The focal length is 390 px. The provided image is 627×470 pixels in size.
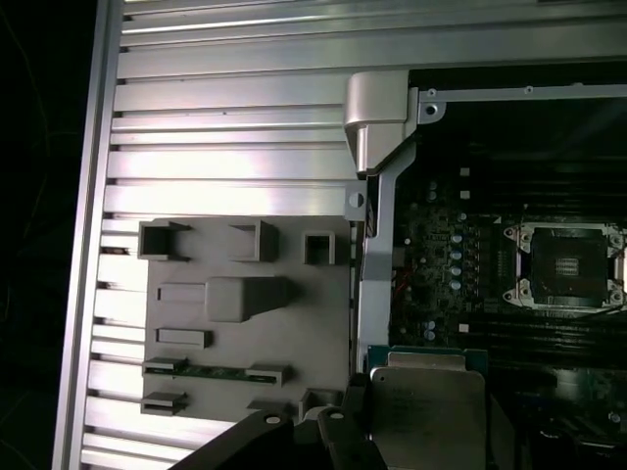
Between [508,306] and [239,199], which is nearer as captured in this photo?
[508,306]

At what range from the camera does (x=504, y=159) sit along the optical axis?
1.061 feet

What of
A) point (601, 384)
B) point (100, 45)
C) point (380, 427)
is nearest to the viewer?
point (380, 427)

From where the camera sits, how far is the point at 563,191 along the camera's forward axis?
0.318m

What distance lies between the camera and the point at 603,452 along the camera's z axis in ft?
0.271

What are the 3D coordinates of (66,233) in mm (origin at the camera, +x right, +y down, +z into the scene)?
(-883, -32, 1383)

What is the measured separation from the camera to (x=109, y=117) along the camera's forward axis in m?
0.430

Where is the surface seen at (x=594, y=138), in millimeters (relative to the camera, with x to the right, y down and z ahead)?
(199, -73, 271)

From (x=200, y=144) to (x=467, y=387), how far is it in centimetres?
36.1

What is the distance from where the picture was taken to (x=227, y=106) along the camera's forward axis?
0.402 m

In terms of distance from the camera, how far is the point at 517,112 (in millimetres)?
221

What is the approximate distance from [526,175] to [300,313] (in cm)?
23.0

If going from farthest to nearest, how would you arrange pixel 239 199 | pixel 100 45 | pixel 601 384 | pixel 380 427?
pixel 100 45 > pixel 239 199 > pixel 601 384 > pixel 380 427

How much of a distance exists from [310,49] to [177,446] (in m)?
0.415

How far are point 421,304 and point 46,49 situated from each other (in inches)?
68.89

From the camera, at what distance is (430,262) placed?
0.336 meters

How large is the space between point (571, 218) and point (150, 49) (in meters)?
0.453

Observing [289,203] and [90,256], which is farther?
[90,256]

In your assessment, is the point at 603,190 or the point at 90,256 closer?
the point at 603,190

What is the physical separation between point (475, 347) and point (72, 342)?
1.322 ft

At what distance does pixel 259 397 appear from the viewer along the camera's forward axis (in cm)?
36.5

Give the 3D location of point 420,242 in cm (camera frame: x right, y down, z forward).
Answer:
(9.5, 0.0, 33.8)

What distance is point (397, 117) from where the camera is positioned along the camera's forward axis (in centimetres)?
21.1
